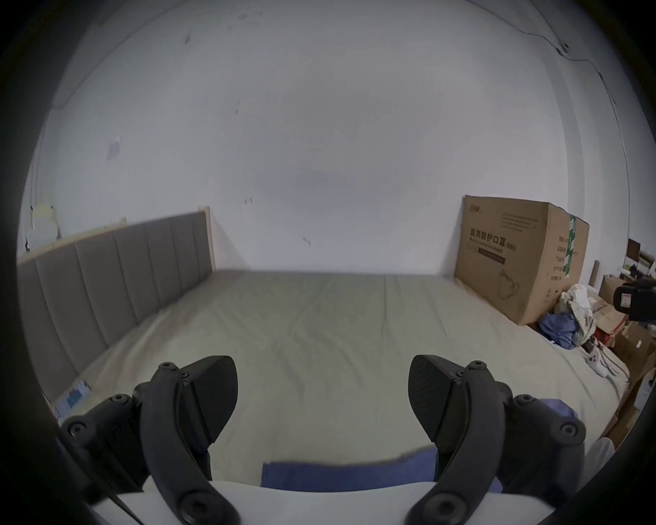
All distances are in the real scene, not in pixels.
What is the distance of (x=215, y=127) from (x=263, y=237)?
754 millimetres

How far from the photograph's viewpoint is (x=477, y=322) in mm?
624

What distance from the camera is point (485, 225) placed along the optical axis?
2.752 feet

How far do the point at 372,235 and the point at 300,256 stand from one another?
0.419 metres

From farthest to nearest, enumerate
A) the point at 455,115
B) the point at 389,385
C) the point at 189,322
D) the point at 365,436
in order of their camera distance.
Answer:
the point at 455,115 → the point at 189,322 → the point at 389,385 → the point at 365,436

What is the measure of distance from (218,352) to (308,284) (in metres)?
0.554

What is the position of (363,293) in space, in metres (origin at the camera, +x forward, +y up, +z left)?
(0.874, -0.136, -0.154)

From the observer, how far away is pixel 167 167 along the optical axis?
973mm

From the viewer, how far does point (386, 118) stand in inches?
35.53

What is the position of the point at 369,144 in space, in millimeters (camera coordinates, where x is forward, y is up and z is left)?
(955, 626, -226)

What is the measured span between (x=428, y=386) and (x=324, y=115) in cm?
118.7

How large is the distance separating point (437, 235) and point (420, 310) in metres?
0.580

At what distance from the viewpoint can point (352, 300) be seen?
32.20 inches

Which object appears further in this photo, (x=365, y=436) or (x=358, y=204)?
(x=358, y=204)

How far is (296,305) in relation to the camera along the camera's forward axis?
760 mm

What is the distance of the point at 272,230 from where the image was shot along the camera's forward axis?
110.2 cm

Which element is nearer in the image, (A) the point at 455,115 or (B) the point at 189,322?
(B) the point at 189,322

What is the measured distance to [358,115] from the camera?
2.964 ft

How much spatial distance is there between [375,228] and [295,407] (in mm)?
946

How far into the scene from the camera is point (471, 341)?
521 millimetres

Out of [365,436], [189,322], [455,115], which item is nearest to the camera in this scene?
[365,436]

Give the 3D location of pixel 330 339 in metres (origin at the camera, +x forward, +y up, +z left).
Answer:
(0.571, -0.227, -0.008)
